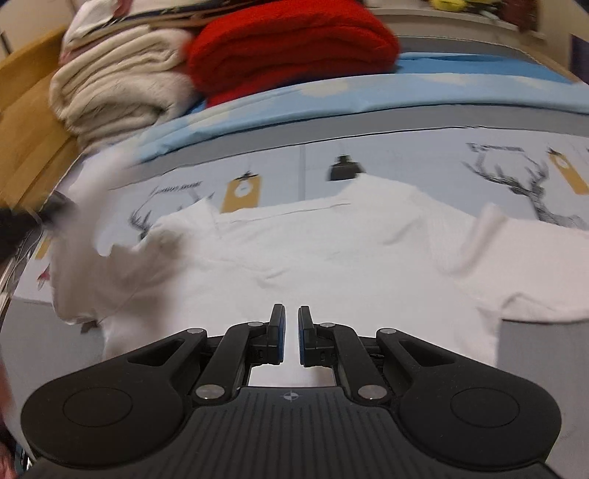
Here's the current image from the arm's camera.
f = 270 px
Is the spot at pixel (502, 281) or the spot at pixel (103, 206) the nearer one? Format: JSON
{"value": "spot at pixel (502, 281)"}
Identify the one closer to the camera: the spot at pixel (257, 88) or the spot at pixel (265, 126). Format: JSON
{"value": "spot at pixel (265, 126)"}
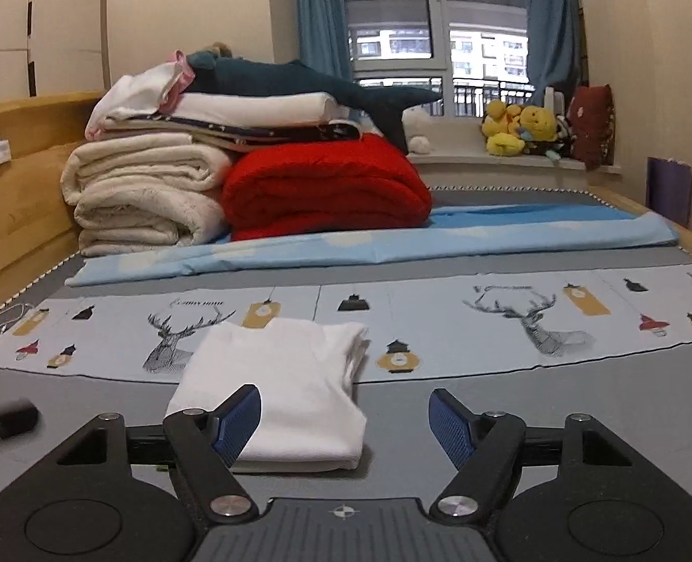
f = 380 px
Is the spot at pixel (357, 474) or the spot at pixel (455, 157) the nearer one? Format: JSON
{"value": "spot at pixel (357, 474)"}
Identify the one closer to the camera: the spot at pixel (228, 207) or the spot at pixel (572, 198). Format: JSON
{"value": "spot at pixel (228, 207)"}
